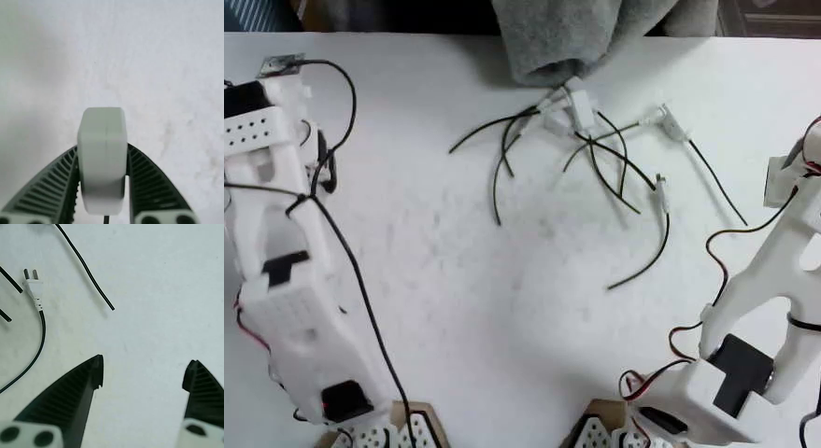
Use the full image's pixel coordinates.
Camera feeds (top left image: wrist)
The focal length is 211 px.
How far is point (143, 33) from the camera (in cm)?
15.8
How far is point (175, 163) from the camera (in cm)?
21.3
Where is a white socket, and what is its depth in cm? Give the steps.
Position in the image: (101, 163)
Endpoints: (78, 161), (126, 161)
Apparent span = 126 − 78 = 48 px
True span ≈ 2.3 cm
Depth = focal length × true span / apparent span = 211 × 2.3 / 48 = 10.1 cm
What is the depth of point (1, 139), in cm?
20.3
